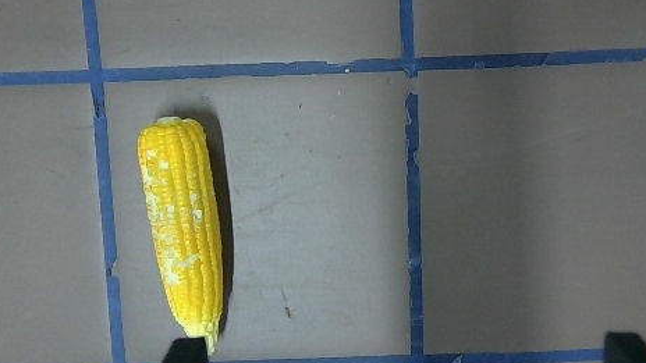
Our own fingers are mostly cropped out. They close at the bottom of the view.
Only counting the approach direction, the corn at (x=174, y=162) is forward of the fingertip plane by 29.6 centimetres.
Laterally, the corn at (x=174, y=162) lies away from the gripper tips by 13.9 centimetres left.
